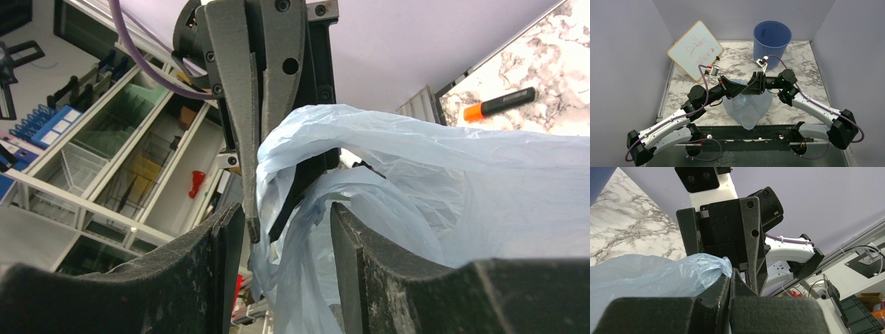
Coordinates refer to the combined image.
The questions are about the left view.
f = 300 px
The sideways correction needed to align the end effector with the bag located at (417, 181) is 0.07 meters to the right.
